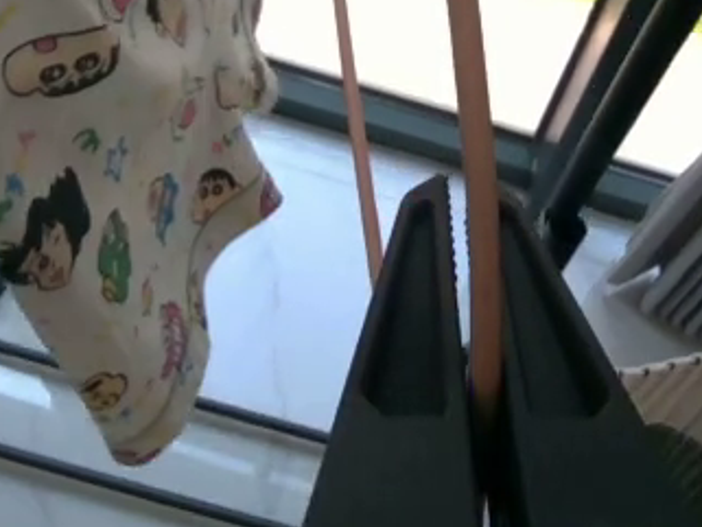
Work out how far pixel (278,278) is from pixel (619,318). Give it in cm.

58.0 centimeters

How far from the camera would you say pixel (543,162) is in cm?

119.7 centimeters

Please tell me the depth of pixel (619,318) as seen from the camera. Give it in cm.

119.0 centimeters

What is the distance between the camera and pixel (698,256) in cm?

109.3 centimeters

Please tell me the depth of pixel (278,278) as seen from the camera. Give it in cm.

117.4 centimeters

What depth does the camera see pixel (316,272) at in cm?

118.3 centimeters

Estimate the camera's range to pixel (674,114). Give it in cm.

118.9 centimeters

